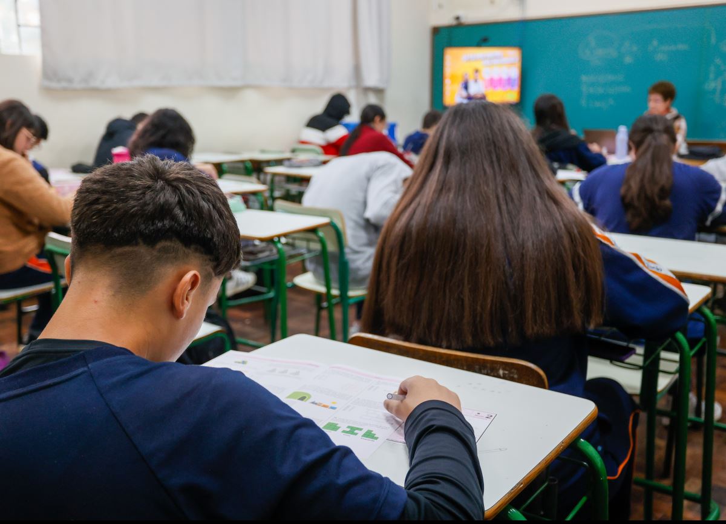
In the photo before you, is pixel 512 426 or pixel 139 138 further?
pixel 139 138

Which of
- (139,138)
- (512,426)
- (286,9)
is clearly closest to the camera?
(512,426)

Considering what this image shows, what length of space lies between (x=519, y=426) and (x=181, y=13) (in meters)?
6.25

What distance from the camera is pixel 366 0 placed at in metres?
8.14

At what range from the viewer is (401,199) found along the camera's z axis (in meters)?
1.58

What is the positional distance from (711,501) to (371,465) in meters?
1.59

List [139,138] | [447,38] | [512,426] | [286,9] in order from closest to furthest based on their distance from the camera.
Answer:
[512,426] → [139,138] → [286,9] → [447,38]

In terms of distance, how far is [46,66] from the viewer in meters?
5.50

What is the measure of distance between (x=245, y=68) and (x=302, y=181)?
157 centimetres

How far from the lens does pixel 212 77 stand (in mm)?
6797

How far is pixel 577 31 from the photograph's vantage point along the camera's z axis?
7.93m

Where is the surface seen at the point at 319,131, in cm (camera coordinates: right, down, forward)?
(-47, -141, 739)

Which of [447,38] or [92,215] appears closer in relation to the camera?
[92,215]

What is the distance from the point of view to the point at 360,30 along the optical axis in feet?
26.7

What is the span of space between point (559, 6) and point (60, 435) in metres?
8.41

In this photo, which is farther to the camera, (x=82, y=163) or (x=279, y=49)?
(x=279, y=49)

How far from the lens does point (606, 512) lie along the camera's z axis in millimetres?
1164

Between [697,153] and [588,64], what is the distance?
105 inches

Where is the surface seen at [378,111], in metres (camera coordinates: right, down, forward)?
(0.11, -1.11, 5.07)

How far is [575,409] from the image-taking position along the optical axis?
1.13m

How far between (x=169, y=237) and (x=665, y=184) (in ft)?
7.86

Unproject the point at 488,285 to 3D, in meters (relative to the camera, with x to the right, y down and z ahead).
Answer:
(0.25, 0.05, 1.39)

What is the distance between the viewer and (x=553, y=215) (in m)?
1.43
